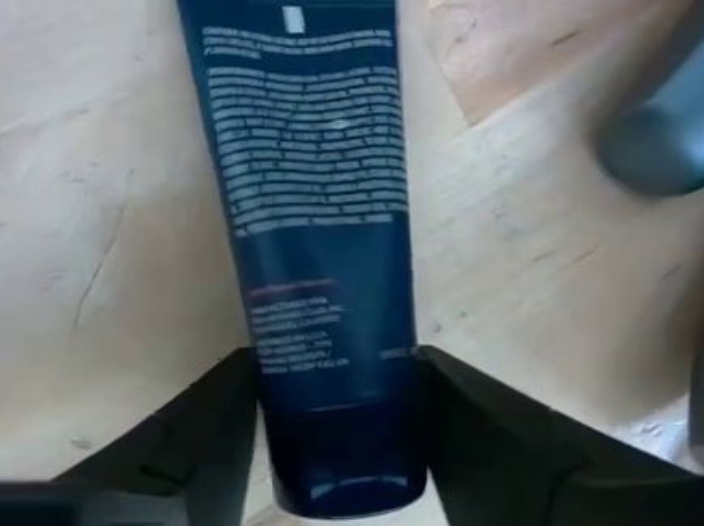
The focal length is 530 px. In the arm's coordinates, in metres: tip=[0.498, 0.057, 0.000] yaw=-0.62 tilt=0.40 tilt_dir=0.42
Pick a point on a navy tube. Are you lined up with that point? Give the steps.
Navy tube: pixel (292, 58)
Going straight down, the gripper lands at: (345, 376)
Gap right in the image ≈ -0.016 m
Gap up in the image ≈ 0.056 m
Image right, in the arm's axes = (cos(yaw), sin(yaw)) = (cos(-0.62), sin(-0.62)) = (0.814, -0.581)
Image up, in the arm's axes = (-sin(yaw), cos(yaw)) = (0.581, 0.814)
Move = gap right × image right + gap up × image up = -0.016 × (0.814, -0.581) + 0.056 × (0.581, 0.814) = (0.020, 0.055) m
New position = tip + move = (0.498, 0.057) + (0.020, 0.055) = (0.518, 0.112) m
Distance to move = √(0.020² + 0.055²) = 0.059 m
Lined up (within 0.02 m)? 0.059 ≥ 0.02, so no
